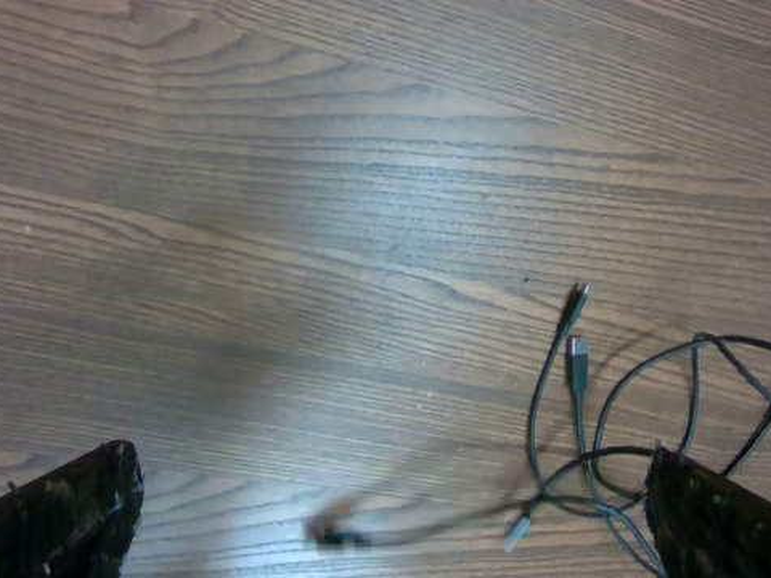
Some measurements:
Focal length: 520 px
(1) State whether the small thin connector at 518,529 appears left or right of the gripper.
Solution: right
(2) Do the fingers need to come up or go down in the wrist cam's view to aim at the small thin connector at 518,529?
Solution: down
